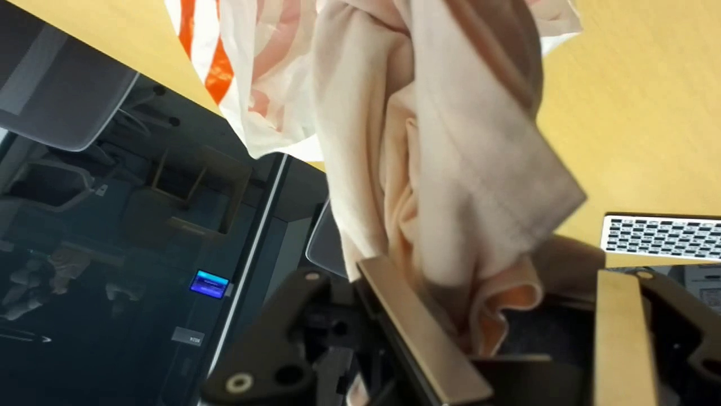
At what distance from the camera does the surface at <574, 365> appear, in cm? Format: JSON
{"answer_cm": 8.9}
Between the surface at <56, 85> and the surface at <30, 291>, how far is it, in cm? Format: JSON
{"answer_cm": 366.4}
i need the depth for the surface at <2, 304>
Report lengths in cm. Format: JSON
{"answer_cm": 337.5}
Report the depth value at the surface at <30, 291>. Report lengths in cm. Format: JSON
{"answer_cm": 349.2}
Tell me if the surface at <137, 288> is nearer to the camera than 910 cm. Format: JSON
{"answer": true}
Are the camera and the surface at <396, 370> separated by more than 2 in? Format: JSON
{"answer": true}
